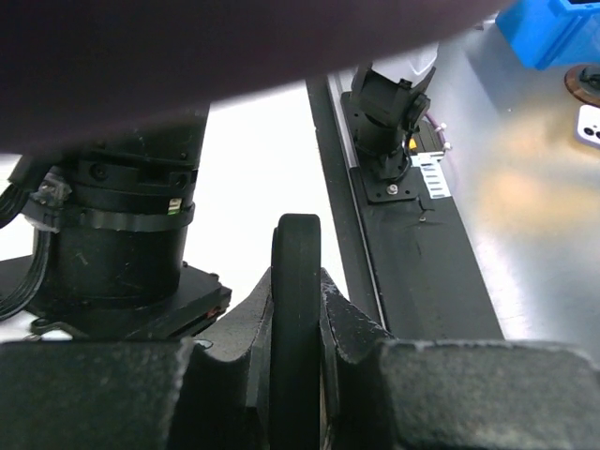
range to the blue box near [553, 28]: 56 cm
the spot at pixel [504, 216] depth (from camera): 49 cm
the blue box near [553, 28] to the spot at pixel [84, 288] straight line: 72 cm
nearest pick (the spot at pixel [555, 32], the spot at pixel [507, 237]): the spot at pixel [507, 237]
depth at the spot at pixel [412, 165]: 52 cm
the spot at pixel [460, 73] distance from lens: 61 cm
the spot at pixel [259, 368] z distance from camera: 7 cm
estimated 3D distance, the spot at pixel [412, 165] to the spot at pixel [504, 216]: 14 cm
